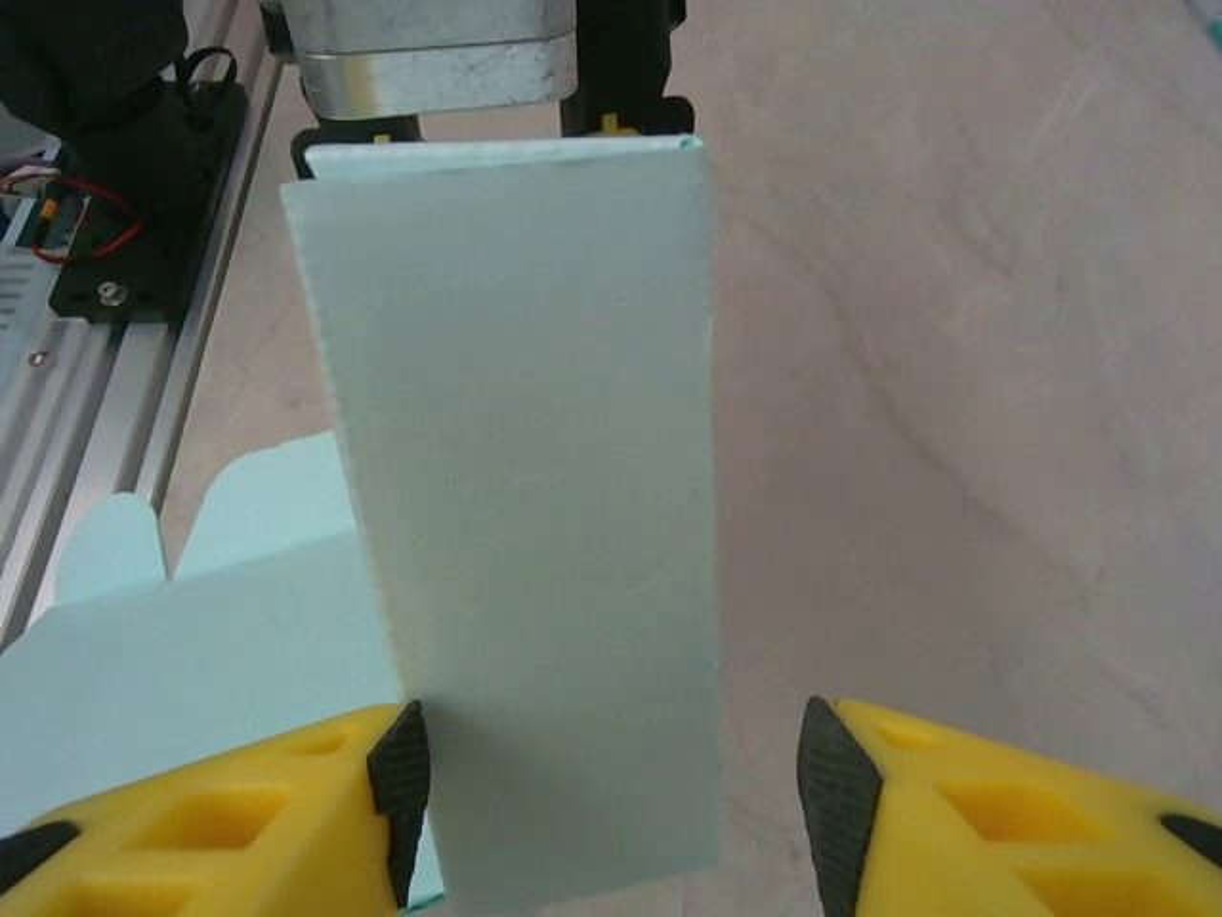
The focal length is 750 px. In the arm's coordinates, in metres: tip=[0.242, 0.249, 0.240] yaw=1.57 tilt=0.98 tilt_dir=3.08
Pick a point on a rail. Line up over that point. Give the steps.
Rail: at (159, 405)
Where the gripper would land: (610, 750)
Offset right in the picture ≈ -0.211 m
Offset up in the picture ≈ 0.201 m
Picture right, in the arm's axes = (cos(yaw), sin(yaw)) = (cos(1.57), sin(1.57)) = (0.001, 1.000)
Picture up, in the arm's axes = (-sin(yaw), cos(yaw)) = (-1.000, 0.001)
Move = offset right * picture right + offset up * picture up = -0.211 * (0.001, 1.000) + 0.201 * (-1.000, 0.001) = (-0.201, -0.211) m
Goal = tip + move = (0.242, 0.249) + (-0.201, -0.211) = (0.041, 0.038) m
Length of the move = sqrt((-0.201)^2 + (-0.211)^2) = 0.291 m
Lined up to begin with (within 0.02 m)? 0.291 >= 0.02, so no
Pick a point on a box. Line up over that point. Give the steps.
Box: at (526, 480)
Where the gripper would land: (610, 750)
Offset right in the picture ≈ -0.012 m
Offset up in the picture ≈ 0.024 m
Picture right, in the arm's axes = (cos(yaw), sin(yaw)) = (cos(1.57), sin(1.57)) = (0.001, 1.000)
Picture up, in the arm's axes = (-sin(yaw), cos(yaw)) = (-1.000, 0.001)
Move = offset right * picture right + offset up * picture up = -0.012 * (0.001, 1.000) + 0.024 * (-1.000, 0.001) = (-0.024, -0.012) m
Goal = tip + move = (0.242, 0.249) + (-0.024, -0.012) = (0.218, 0.237) m
Length of the move = sqrt((-0.024)^2 + (-0.012)^2) = 0.027 m
Lined up to begin with (within 0.02 m)? 0.027 >= 0.02, so no
